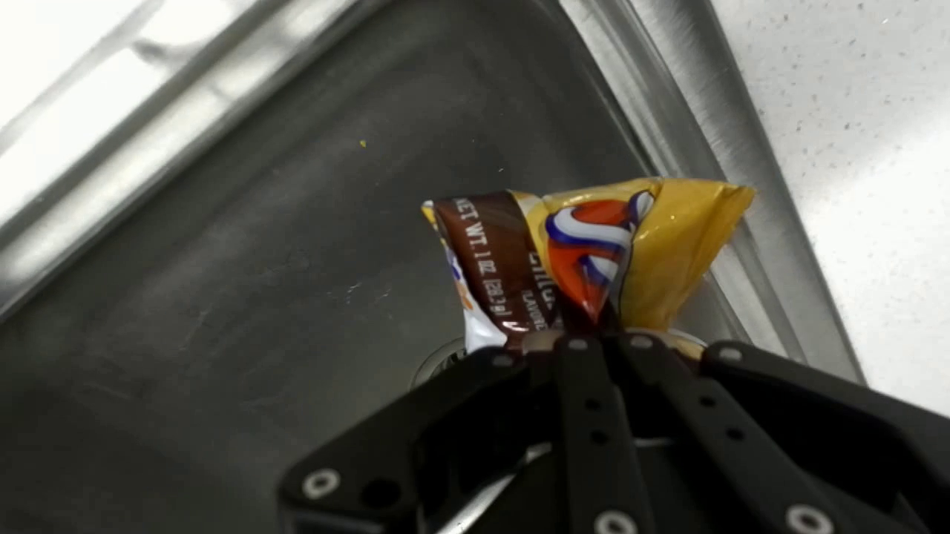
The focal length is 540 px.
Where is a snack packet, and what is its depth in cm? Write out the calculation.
Position in the image: (618, 243)
Opposite edges: (454, 277), (725, 241)
Apparent span = √((725 − 454)² + (277 − 241)²) = 273 px
Real span ≈ 7.5 cm
Depth = focal length × real span ÷ apparent span = 540 × 7.5 ÷ 273 = 14.8 cm
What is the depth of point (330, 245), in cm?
36.4
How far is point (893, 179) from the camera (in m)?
0.28
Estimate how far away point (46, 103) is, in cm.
18.0
